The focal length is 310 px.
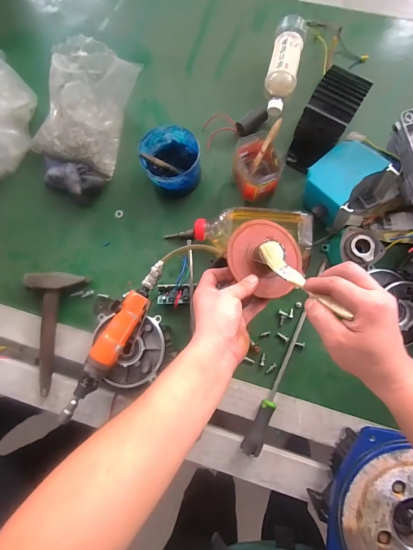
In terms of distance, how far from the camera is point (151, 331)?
20.06 inches

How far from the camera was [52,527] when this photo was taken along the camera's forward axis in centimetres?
25.0

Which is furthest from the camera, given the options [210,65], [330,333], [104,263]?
[210,65]

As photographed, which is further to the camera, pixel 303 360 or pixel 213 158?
pixel 213 158

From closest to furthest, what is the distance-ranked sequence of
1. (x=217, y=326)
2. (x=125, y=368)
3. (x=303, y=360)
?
(x=217, y=326), (x=125, y=368), (x=303, y=360)

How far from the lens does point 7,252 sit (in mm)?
645

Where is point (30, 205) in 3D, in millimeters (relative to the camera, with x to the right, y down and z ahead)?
(-378, -149, 658)

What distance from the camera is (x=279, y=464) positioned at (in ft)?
1.836

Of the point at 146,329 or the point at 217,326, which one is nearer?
the point at 217,326

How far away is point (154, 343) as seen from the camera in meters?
0.507

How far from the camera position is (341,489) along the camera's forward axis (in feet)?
1.347

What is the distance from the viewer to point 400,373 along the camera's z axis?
304 mm

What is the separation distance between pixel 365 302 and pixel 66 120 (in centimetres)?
62.2

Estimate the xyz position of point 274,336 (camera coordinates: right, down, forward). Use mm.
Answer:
(132, 120, 593)

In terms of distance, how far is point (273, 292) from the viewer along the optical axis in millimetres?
422

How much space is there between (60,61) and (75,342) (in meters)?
0.555

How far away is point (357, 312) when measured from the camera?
1.008 feet

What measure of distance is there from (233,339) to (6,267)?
542 mm

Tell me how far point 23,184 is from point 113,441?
60.2cm

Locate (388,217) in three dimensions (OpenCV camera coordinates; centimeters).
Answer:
(36.1, -11.5, 60.7)

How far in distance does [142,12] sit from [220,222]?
1.958 feet

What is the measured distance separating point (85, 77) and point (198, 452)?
751 mm

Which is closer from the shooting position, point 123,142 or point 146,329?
point 146,329
